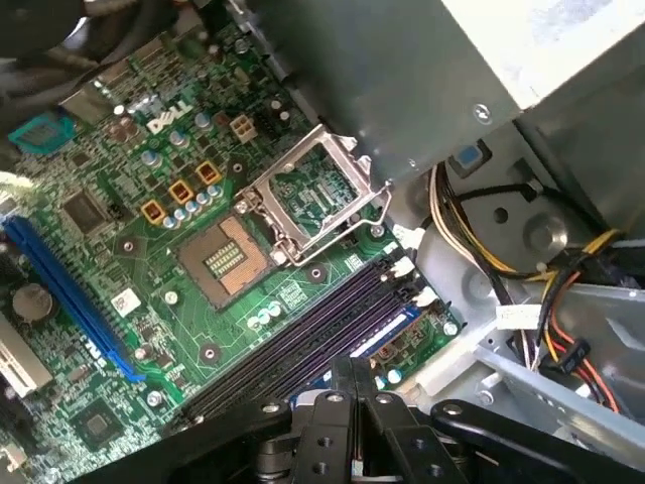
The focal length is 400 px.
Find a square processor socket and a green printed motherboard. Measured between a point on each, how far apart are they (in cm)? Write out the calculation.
Square processor socket: at (223, 257), depth ≈ 22.4 cm
Green printed motherboard: at (131, 206), depth ≈ 22.1 cm
Offset across the image ≈ 5.8 cm
Depth offset = 22.4 - 22.1 = 0.3 cm
Distance = √(offset across the image² + depth offset²) = √(5.8² + 0.3²) = 5.8 cm
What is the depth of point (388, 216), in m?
0.241
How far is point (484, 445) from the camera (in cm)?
9.6
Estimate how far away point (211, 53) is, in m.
0.222
